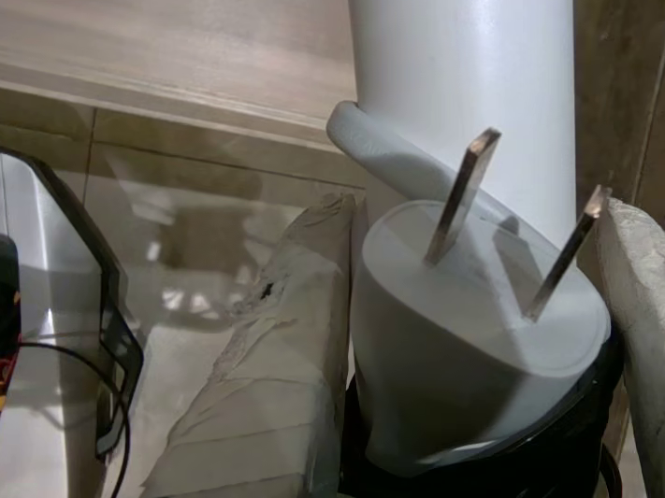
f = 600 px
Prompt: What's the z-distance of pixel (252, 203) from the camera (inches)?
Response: 39.6

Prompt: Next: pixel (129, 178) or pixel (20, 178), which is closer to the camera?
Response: pixel (20, 178)

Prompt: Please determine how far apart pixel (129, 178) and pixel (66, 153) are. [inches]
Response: 3.5

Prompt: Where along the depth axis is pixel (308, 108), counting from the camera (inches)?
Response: 29.9

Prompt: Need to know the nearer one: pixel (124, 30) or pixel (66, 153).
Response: pixel (124, 30)

